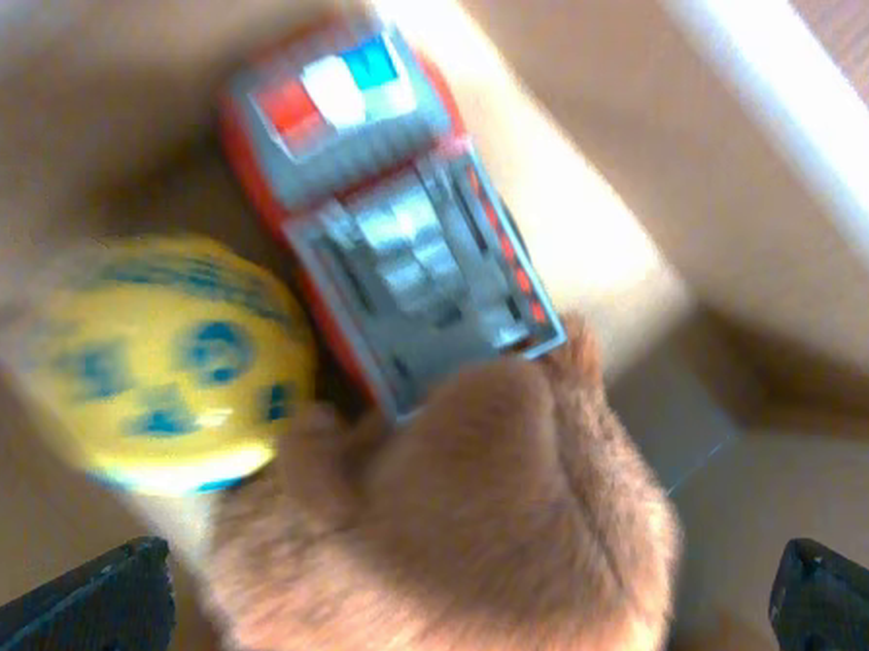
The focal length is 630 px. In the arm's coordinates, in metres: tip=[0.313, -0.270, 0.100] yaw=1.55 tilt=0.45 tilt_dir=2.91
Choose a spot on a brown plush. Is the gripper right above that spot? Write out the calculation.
Brown plush: at (444, 562)
Spot straight below the gripper: (443, 517)
Gap right in the picture ≈ 0.000 m
Gap up in the picture ≈ -0.008 m
Picture right, in the arm's axes = (cos(yaw), sin(yaw)) = (cos(1.55), sin(1.55)) = (0.021, 1.000)
Picture up, in the arm's axes = (-sin(yaw), cos(yaw)) = (-1.000, 0.021)
Move = gap right × picture right + gap up × picture up = 0.000 × (0.021, 1.000) + (-0.008) × (-1.000, 0.021) = (0.008, 0.000) m
Goal = tip + move = (0.313, -0.270) + (0.008, 0.000) = (0.321, -0.270) m
Length of the move = √(0.008² + 0.000²) = 0.008 m
Lined up (within 0.02 m)? 0.008 < 0.02, so yes
